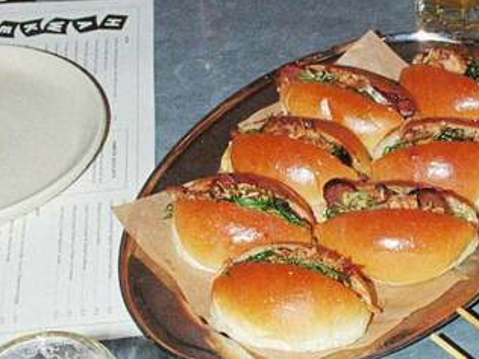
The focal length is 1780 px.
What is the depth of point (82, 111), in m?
1.284
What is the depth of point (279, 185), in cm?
117.5
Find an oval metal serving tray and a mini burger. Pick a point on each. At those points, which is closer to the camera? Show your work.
Oval metal serving tray: at (206, 158), depth ≈ 123.8 cm
Mini burger: at (291, 299), depth ≈ 107.3 cm
Depths: 107.3 < 123.8
Closer to the camera: mini burger
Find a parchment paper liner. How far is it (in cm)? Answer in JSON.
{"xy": [391, 300], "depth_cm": 112.1}
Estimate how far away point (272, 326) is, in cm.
107.5
